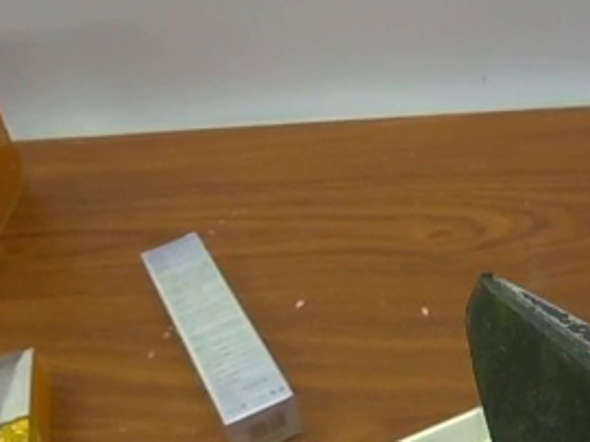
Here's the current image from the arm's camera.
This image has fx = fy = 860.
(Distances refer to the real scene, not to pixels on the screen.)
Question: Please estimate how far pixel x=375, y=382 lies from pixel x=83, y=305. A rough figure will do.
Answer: 23 cm

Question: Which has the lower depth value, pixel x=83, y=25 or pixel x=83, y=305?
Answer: pixel x=83, y=305

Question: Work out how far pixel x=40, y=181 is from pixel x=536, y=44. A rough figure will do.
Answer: 45 cm

